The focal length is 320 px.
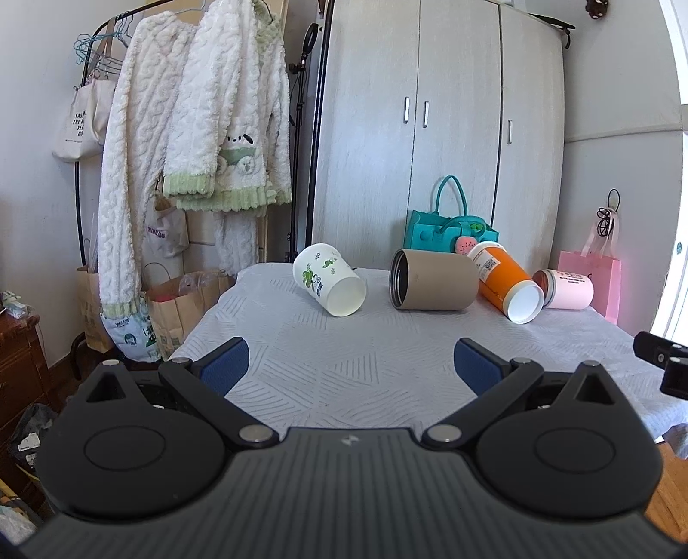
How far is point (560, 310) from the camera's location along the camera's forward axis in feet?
1.42

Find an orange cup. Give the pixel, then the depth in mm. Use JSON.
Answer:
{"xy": [508, 286], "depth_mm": 380}

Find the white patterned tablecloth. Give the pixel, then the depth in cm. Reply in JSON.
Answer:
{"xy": [365, 344], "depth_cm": 30.4}

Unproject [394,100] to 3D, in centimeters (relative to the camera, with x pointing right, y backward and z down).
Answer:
(16.3, -100.1, -57.4)

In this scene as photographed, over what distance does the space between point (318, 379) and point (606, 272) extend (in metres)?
1.01

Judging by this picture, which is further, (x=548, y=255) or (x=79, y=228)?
(x=548, y=255)

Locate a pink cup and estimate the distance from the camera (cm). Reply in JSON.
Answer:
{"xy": [566, 289], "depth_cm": 41.3}

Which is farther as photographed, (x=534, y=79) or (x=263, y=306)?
(x=534, y=79)

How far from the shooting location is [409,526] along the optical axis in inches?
1.34

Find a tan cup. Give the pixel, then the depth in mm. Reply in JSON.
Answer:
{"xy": [433, 280], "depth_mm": 366}

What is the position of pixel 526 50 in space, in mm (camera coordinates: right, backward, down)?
(749, -954, -899)

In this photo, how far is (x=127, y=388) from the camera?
2.57 inches

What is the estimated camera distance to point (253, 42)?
65.8 centimetres

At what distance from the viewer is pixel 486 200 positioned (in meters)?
1.12

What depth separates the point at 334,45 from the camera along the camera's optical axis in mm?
924

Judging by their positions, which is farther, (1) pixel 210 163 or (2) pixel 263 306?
(1) pixel 210 163

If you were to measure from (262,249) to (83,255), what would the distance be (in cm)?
79.2

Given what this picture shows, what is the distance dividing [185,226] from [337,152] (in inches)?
25.99

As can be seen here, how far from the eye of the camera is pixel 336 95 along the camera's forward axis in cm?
98.0

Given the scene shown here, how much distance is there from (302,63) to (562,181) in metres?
1.24

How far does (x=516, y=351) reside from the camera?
0.30 meters
